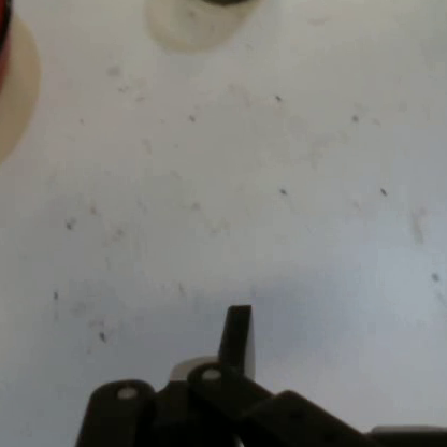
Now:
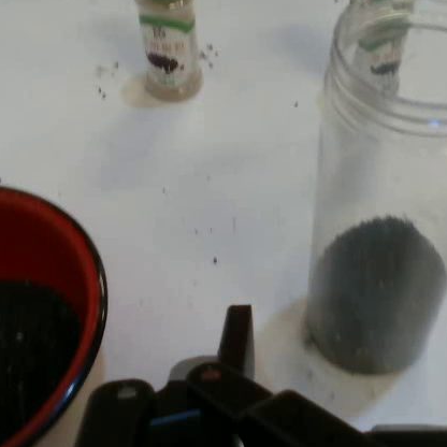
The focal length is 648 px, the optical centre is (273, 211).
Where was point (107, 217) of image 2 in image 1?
out of view
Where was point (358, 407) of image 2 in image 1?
[234, 28]
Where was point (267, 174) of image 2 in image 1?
out of view
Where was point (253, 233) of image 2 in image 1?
out of view
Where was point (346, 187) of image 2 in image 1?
out of view
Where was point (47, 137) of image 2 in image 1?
out of view
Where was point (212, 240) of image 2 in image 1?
out of view
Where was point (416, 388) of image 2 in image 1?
[276, 5]
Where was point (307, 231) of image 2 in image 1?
out of view
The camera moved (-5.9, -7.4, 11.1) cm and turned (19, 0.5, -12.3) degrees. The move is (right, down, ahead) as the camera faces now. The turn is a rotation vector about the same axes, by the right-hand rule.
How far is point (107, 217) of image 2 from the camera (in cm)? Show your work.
Match in image 1: out of view, so can't triangulate
Depth by eye ≈ 38.6 cm
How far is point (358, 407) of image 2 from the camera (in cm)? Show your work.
Match in image 1: (234, 28)
Lens distortion: small
Without the rotation = (234, 28) rotated by (-19, -0.5, 12.3) degrees = (246, 241)
Parallax in y = 241 - 407 = -166 px
Pixels from centre = 241 - 211 = 30 px
Depth = (focal length * move down - pixels from centre * move ahead) / parallax = (648 * (-7.4) - 30 * 11.1) / (-166) = (-4795.2 - 333) / (-166) = -5128.2 / (-166) = 30.9 cm
